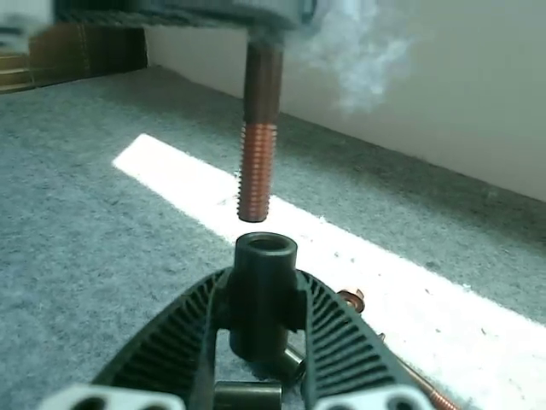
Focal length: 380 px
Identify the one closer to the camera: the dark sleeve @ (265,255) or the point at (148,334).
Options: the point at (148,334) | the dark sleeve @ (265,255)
the point at (148,334)
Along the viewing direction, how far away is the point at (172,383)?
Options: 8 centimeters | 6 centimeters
8 centimeters
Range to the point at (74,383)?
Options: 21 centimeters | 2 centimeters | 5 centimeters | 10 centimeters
21 centimeters
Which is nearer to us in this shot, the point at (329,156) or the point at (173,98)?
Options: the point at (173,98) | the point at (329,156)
the point at (329,156)
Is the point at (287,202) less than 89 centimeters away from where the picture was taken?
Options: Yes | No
Yes
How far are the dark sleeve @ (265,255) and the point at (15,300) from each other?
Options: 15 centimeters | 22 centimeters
22 centimeters
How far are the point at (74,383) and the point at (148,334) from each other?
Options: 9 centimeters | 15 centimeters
15 centimeters
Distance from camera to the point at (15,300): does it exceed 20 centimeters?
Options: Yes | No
Yes
